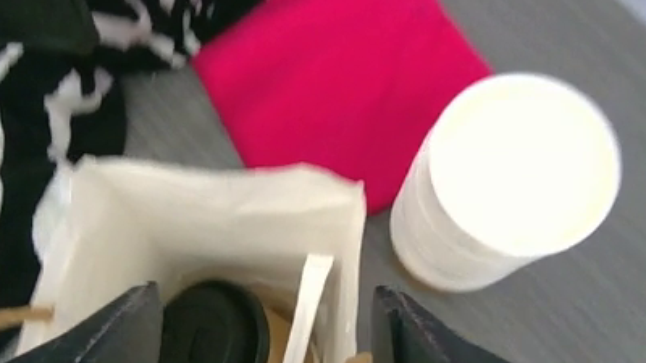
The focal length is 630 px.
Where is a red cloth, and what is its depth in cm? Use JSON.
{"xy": [335, 76], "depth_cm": 53.2}
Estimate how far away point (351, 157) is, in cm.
51.0
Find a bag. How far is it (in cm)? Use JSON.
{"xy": [134, 221], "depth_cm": 28.1}
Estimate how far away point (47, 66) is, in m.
0.447
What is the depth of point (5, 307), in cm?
49.7
